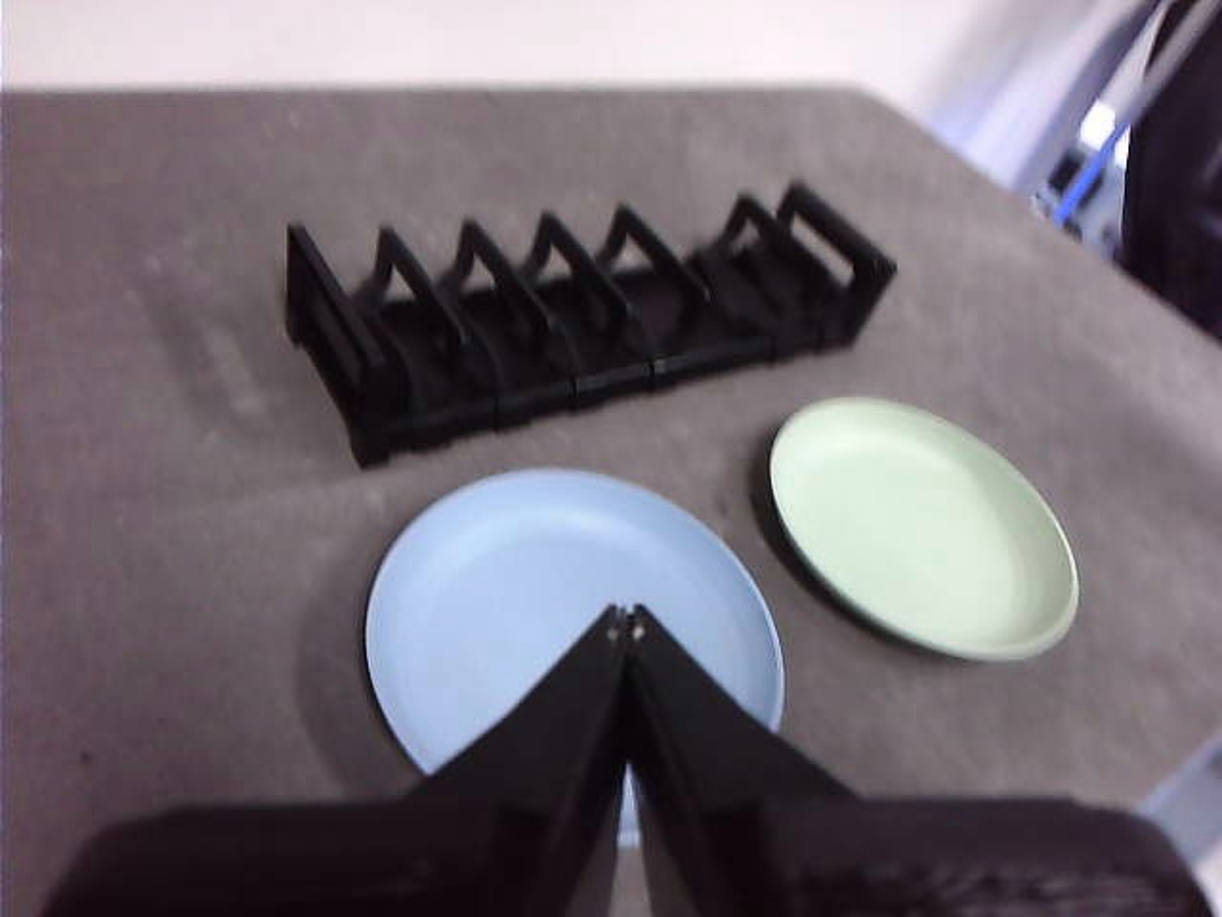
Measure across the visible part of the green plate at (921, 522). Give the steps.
True size ≈ 20.2 cm
Opposite edges: (773, 441), (1071, 620)
Size in pixels = √((1071 - 773)² + (620 - 441)²) = 348 px
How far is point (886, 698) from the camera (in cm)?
46.1
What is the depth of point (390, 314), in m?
0.53
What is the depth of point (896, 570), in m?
0.53
